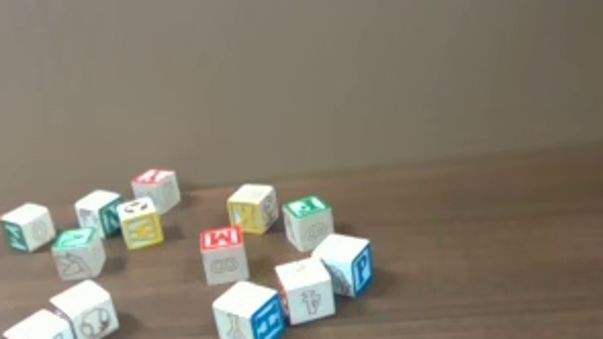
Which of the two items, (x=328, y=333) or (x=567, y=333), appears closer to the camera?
(x=567, y=333)

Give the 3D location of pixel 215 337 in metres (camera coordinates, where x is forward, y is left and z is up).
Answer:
(0.424, 0.055, -0.109)

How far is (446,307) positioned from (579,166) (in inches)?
9.35

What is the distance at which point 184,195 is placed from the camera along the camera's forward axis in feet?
2.081

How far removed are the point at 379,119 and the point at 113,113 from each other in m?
0.247

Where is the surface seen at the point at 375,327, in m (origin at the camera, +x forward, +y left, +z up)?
(0.413, -0.046, -0.099)

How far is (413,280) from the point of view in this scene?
0.456 metres

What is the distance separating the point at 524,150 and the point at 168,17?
349mm

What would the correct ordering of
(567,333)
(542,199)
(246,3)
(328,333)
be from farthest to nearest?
(246,3) > (542,199) > (328,333) > (567,333)

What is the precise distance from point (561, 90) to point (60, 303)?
460 millimetres

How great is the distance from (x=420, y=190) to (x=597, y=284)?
7.34 inches

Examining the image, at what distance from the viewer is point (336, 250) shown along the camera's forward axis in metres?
0.448

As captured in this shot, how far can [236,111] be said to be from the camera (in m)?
0.617

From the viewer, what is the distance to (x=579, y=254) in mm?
460

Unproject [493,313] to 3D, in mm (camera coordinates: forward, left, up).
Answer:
(412, -120, -90)

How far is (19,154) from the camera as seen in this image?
0.634 metres

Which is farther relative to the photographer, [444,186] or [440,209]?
[444,186]

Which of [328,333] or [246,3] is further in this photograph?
[246,3]

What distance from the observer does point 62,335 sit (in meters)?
0.404

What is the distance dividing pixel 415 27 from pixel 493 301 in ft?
0.865

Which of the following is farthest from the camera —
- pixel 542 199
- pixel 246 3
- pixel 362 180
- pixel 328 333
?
pixel 362 180

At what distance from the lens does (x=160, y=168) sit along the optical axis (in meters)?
0.640

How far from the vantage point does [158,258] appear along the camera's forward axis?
527 mm
